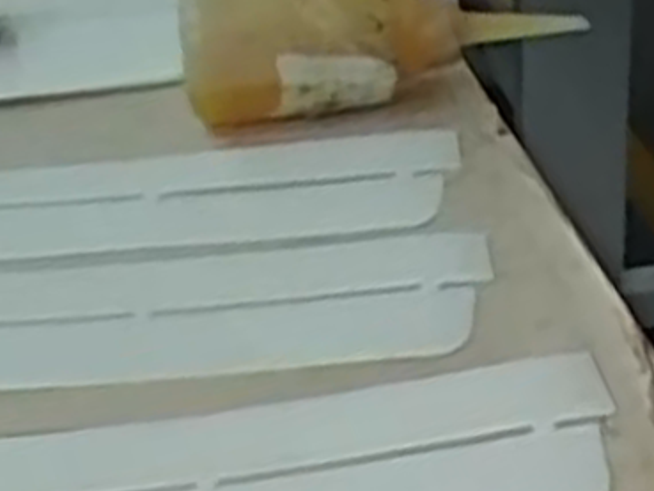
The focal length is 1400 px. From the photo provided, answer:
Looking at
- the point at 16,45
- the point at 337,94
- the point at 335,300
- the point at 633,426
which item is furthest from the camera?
the point at 16,45

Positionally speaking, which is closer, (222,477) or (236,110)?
(222,477)

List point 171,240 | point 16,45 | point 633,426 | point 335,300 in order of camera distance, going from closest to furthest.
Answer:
point 633,426 → point 335,300 → point 171,240 → point 16,45

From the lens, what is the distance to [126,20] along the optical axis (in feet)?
2.27

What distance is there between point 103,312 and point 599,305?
0.17m

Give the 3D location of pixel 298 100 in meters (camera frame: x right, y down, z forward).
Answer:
(-0.011, -0.059, 0.567)

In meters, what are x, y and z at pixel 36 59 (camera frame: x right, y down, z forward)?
(-0.137, -0.088, 0.666)

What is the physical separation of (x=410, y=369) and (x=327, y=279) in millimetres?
62

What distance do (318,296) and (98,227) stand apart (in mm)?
100

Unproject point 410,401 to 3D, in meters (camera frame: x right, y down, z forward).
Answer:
(0.024, 0.046, 0.407)

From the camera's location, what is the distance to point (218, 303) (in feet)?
1.54

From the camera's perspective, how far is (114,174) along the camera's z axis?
555 mm

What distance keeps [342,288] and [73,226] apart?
0.386ft

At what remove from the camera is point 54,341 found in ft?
1.54

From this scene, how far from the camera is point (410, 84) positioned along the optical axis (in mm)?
584

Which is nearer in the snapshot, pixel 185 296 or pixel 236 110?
pixel 185 296

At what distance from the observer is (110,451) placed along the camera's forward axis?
1.320 ft

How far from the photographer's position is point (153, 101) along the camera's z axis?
613 millimetres

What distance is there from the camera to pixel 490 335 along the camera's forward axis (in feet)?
1.43

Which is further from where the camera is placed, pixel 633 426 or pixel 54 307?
pixel 54 307

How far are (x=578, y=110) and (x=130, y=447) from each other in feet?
4.09

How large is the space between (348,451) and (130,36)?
345 mm

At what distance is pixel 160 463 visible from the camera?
0.40m
